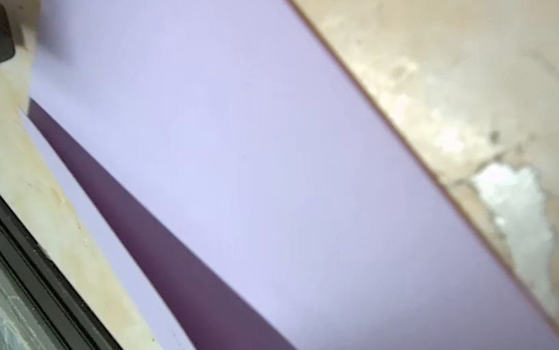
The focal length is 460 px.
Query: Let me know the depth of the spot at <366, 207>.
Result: About 78 mm.
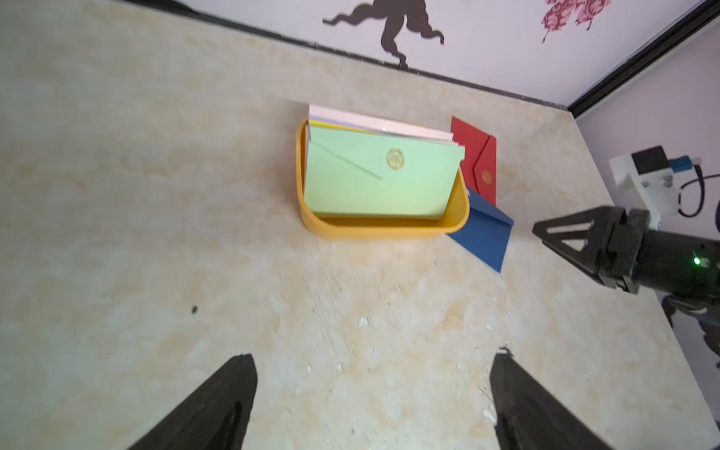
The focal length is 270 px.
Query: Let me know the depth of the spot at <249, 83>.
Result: About 420 mm.
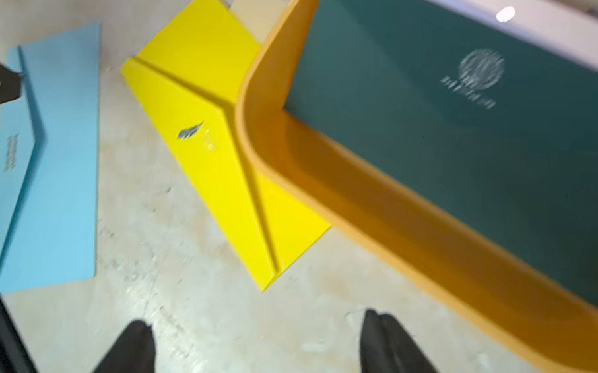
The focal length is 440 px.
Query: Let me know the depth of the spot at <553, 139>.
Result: About 253 mm.
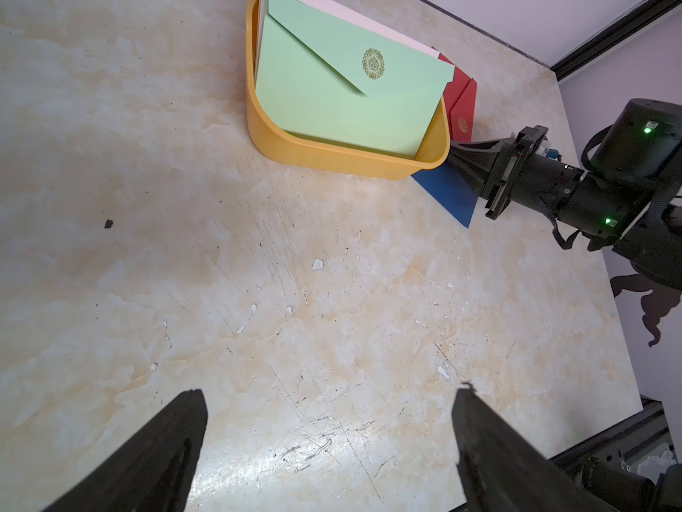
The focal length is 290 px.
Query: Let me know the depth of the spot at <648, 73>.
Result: About 637 mm.
